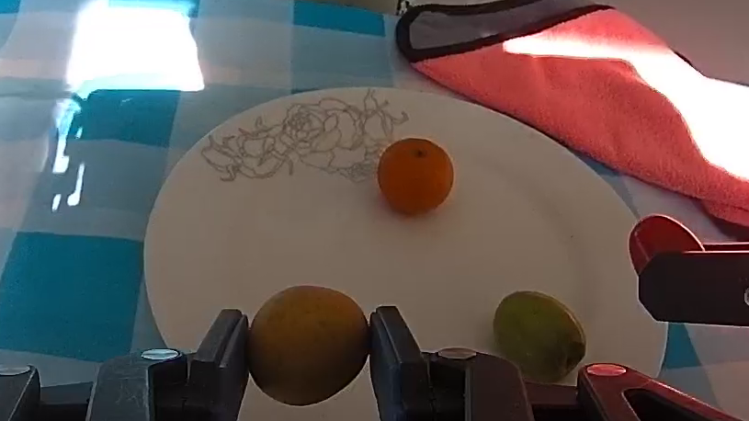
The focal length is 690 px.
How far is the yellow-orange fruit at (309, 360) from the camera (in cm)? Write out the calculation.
True size ≈ 2.5 cm
Edges: (309, 285), (309, 404)
Size in pixels = 404 − 285 = 119 px
Depth = focal length × true size / size in pixels = 690 × 2.5 / 119 = 14.5 cm
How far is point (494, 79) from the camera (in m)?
0.36
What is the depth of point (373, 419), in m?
0.21
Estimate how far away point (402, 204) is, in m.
0.28
